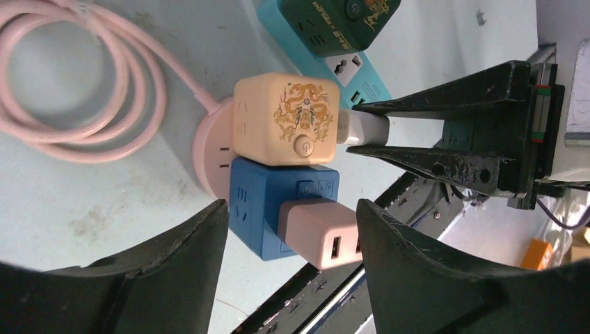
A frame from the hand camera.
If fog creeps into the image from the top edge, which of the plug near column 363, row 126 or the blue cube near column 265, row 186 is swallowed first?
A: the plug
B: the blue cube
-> A
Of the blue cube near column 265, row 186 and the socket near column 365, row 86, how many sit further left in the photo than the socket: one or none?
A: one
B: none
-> A
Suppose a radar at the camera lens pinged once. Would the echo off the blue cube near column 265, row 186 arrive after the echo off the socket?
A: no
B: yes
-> A
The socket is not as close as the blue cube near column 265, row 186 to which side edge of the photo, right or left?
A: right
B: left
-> B
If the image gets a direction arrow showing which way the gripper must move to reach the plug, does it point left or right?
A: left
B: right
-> B
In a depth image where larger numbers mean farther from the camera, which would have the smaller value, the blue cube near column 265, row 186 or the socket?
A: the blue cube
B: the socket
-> A
